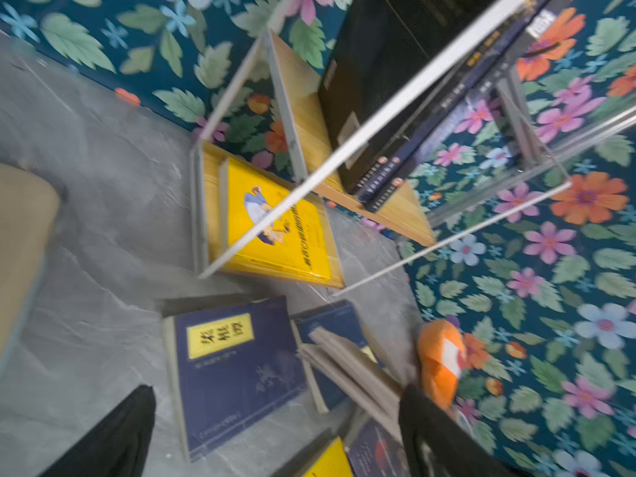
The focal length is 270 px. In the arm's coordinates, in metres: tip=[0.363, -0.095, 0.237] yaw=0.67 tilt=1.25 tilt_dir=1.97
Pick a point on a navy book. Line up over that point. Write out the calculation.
Navy book: at (236, 368)
Going straight down, the gripper lands at: (103, 452)
Offset right in the picture ≈ 0.113 m
Offset up in the picture ≈ 0.079 m
Picture right, in the arm's axes = (cos(yaw), sin(yaw)) = (cos(0.67), sin(0.67)) = (0.784, 0.621)
Picture up, in the arm's axes = (-sin(yaw), cos(yaw)) = (-0.621, 0.784)
Move = offset right · picture right + offset up · picture up = 0.113 · (0.784, 0.621) + 0.079 · (-0.621, 0.784) = (0.040, 0.132) m
New position = tip + move = (0.363, -0.095) + (0.040, 0.132) = (0.403, 0.037) m
Length of the move = √(0.040² + 0.132²) = 0.138 m
Lined up before the move (within 0.02 m)? 0.138 ≥ 0.02, so no
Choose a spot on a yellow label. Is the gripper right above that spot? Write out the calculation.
Yellow label: at (215, 336)
Going straight down, the gripper lands at: (103, 452)
Offset right in the picture ≈ 0.074 m
Offset up in the picture ≈ 0.103 m
Picture right, in the arm's axes = (cos(yaw), sin(yaw)) = (cos(0.67), sin(0.67)) = (0.784, 0.621)
Picture up, in the arm's axes = (-sin(yaw), cos(yaw)) = (-0.621, 0.784)
Move = offset right · picture right + offset up · picture up = 0.074 · (0.784, 0.621) + 0.103 · (-0.621, 0.784) = (-0.006, 0.127) m
New position = tip + move = (0.363, -0.095) + (-0.006, 0.127) = (0.357, 0.032) m
Length of the move = √((-0.006)² + 0.127²) = 0.127 m
Lined up (within 0.02 m)? 0.127 ≥ 0.02, so no
